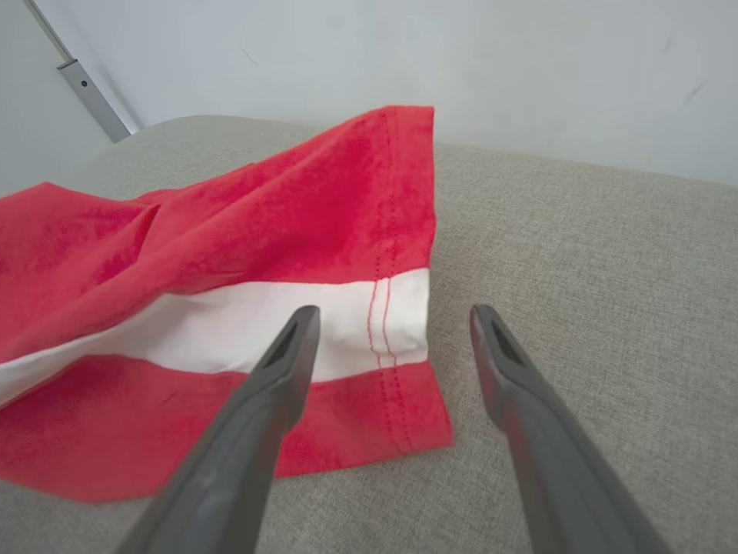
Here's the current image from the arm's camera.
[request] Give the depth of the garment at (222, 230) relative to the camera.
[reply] It's about 136 mm away.
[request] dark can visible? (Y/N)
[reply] N
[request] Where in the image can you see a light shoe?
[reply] I can't see the light shoe here.
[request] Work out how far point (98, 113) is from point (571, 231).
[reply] I get 979 mm.
